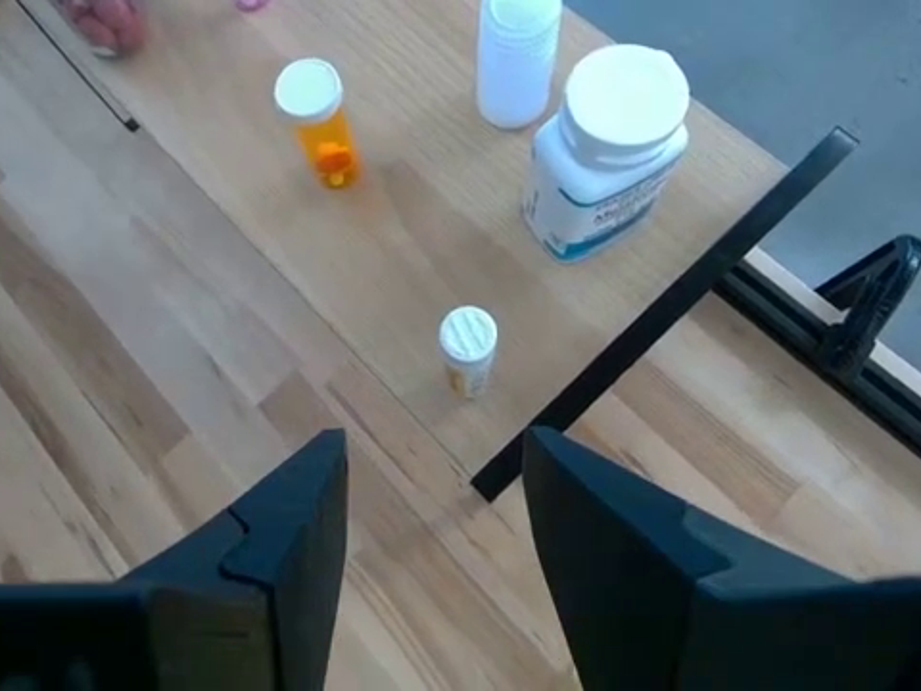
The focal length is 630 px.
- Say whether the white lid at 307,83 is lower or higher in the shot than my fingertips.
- The white lid at 307,83 is higher in the shot.
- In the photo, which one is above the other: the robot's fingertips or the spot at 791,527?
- In the photo, the robot's fingertips are above the spot at 791,527.
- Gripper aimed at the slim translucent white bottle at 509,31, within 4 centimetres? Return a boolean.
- false
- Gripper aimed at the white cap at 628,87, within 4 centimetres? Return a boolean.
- false
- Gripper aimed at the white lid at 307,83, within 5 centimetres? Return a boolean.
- false
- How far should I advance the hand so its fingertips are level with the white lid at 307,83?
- 16.9 centimetres along the approach axis.
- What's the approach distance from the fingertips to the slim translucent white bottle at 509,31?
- About 17.5 centimetres, forward only.
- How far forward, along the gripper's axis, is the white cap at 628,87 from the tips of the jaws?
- The white cap at 628,87: 12.3 centimetres.
